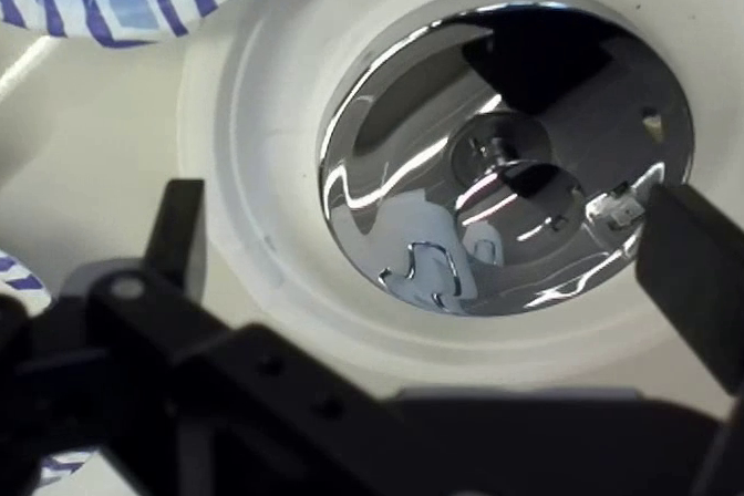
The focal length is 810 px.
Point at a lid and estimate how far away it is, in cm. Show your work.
Position in the image: (510, 133)
Edges: (321, 196), (691, 122)
Span in the image = √((691 − 321)² + (196 − 122)²) = 377 px
Physical span ≈ 12.6 cm
Depth = focal length × physical span / span in the image = 810 × 12.6 / 377 = 27.1 cm
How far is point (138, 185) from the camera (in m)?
0.306
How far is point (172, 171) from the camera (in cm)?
30.2
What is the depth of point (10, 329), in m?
0.105
